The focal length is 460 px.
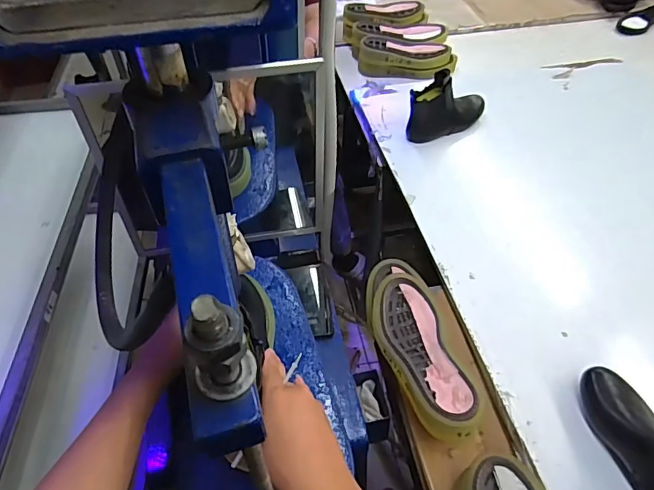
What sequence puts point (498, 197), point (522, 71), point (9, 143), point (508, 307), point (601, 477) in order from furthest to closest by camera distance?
1. point (522, 71)
2. point (9, 143)
3. point (498, 197)
4. point (508, 307)
5. point (601, 477)

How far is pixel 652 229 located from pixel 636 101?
0.410m

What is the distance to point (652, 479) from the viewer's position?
0.574m

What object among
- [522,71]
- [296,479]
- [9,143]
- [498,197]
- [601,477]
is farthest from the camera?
[522,71]

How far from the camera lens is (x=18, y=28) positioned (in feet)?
0.651

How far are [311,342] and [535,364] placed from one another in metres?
0.359

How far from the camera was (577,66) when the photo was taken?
130.0cm

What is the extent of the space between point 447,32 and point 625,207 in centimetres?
75.2

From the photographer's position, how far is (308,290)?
971 mm

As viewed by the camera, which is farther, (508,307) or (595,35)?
(595,35)

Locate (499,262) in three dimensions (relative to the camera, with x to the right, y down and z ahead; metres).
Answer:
(0.308, 0.031, 0.841)

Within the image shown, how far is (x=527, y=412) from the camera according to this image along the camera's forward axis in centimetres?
67.0

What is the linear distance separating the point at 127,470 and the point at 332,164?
2.588 feet

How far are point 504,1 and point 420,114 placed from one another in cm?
97.9

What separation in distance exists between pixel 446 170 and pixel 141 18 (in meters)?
0.928

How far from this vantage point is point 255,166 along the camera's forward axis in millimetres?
840

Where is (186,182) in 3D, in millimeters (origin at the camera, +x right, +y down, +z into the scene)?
(-68, -31, 219)

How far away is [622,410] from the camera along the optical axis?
24.93 inches

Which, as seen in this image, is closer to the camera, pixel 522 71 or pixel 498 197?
pixel 498 197

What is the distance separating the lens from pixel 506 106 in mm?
1265

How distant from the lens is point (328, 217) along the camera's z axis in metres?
1.187

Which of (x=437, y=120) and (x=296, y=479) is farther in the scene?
(x=437, y=120)

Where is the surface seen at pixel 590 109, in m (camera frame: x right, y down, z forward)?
(0.682, -0.354, 1.218)
